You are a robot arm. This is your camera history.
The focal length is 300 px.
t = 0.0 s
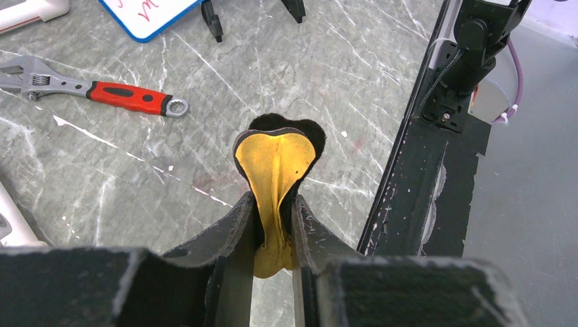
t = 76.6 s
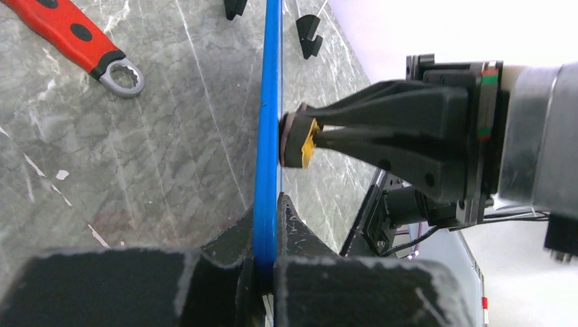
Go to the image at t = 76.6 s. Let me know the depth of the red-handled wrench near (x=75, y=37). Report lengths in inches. Around 8.4 inches
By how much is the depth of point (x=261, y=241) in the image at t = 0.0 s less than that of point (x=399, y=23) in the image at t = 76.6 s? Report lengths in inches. 19.2 inches
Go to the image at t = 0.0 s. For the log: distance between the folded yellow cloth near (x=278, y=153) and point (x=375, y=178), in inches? Around 12.2 inches
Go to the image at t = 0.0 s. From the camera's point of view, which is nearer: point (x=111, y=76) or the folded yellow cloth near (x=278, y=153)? The folded yellow cloth near (x=278, y=153)
